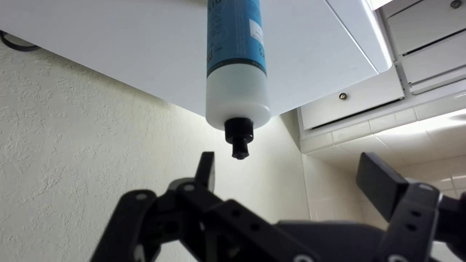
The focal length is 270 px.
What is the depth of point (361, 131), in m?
1.028
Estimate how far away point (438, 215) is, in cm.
9.1
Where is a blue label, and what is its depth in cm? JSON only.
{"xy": [235, 42], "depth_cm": 25.7}
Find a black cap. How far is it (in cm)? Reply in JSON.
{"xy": [238, 126], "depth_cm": 23.9}
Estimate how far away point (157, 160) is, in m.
0.639
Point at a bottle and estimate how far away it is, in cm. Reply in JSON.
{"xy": [237, 96], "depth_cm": 23.4}
